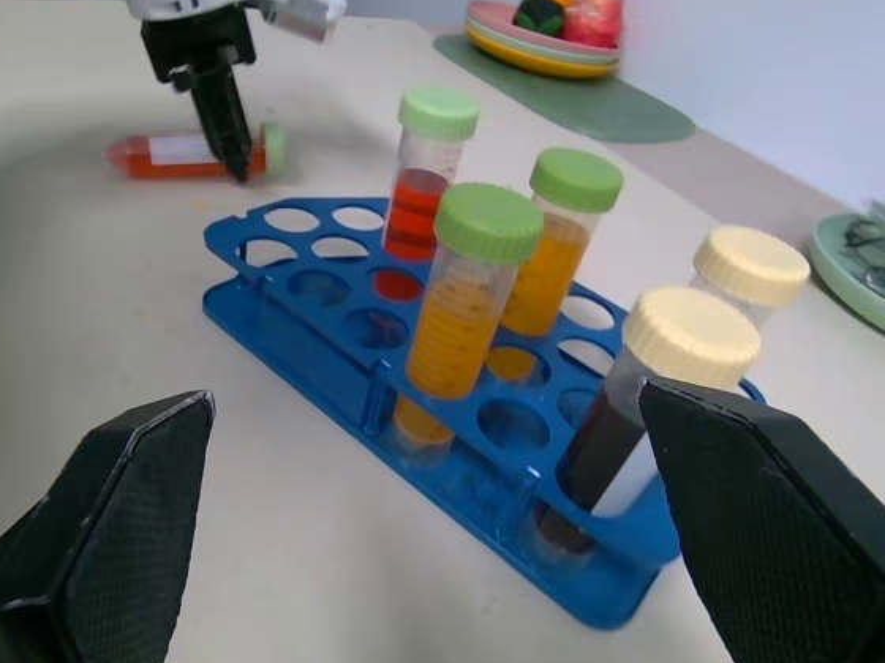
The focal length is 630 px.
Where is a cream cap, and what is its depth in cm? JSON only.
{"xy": [689, 335], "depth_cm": 16.6}
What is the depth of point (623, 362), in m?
0.18
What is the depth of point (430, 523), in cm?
24.9
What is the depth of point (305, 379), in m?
0.28
